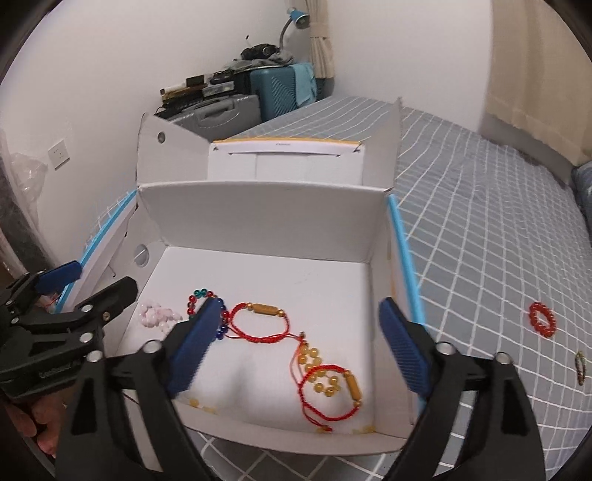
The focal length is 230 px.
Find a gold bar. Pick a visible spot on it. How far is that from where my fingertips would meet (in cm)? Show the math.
Where the fingertips would meet: pixel (304, 303), depth ~ 12.9 cm
Gold bar: pixel (266, 309), depth ~ 25.2 cm
Forward = object depth - fingertip depth = 25.2 - 12.9 = 12.3 cm
Right of the fingertips ~ -4.3 cm
Down from the fingertips ~ 4.3 cm
Straight-line distance = sqrt(forward**2 + right**2 + down**2) = sqrt(12.3**2 + (-4.3)**2 + 4.3**2) = 13.7 cm
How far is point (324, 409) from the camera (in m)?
0.179
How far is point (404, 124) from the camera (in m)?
0.792
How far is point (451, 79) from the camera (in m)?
0.681
